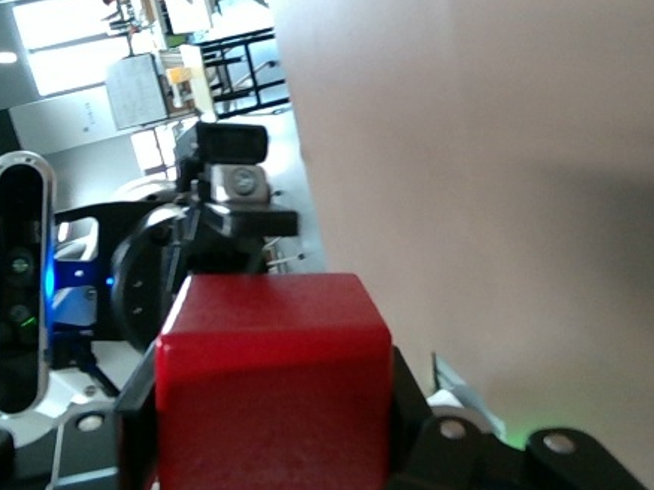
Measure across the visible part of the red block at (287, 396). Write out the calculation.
Actual size: about 5.0 cm
Endpoints: (157, 396), (390, 396)
Size in pixels = 390 - 157 = 233 px
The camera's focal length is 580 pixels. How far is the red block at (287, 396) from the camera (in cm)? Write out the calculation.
Distance from the camera = focal length * actual size / size in pixels = 580 * 5.0 / 233 = 12.4 cm
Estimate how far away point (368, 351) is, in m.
0.124
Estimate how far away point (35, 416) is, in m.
0.282
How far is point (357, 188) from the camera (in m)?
1.071
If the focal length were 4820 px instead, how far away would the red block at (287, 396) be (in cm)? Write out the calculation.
Distance from the camera = focal length * actual size / size in pixels = 4820 * 5.0 / 233 = 103.4 cm
